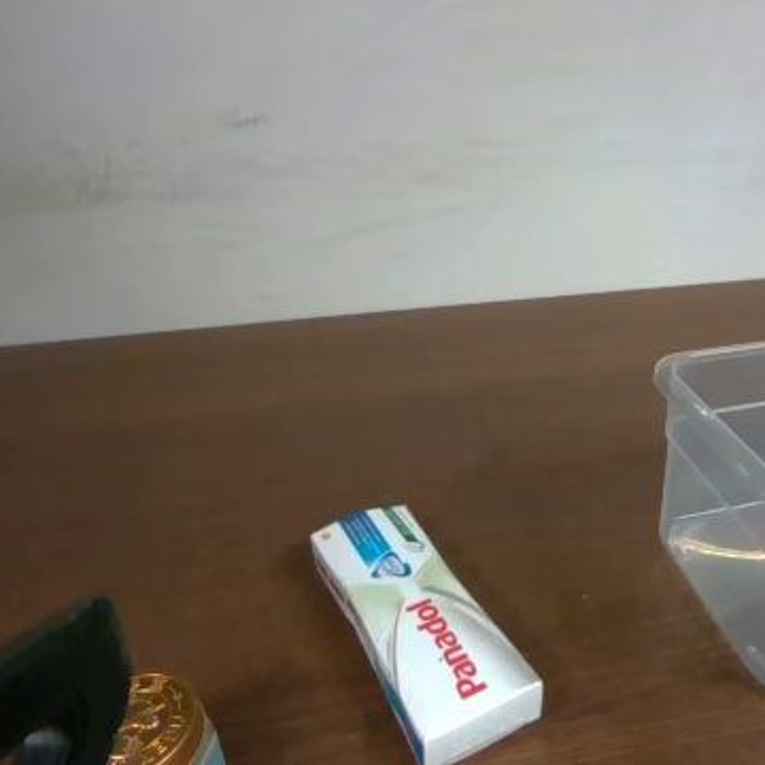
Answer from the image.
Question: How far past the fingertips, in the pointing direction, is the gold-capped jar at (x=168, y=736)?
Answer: 7.0 centimeters

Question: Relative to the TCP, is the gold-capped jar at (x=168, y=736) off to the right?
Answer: nope

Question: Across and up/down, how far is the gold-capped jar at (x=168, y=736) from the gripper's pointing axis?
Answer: 9.0 centimeters to the left; 11.7 centimeters down

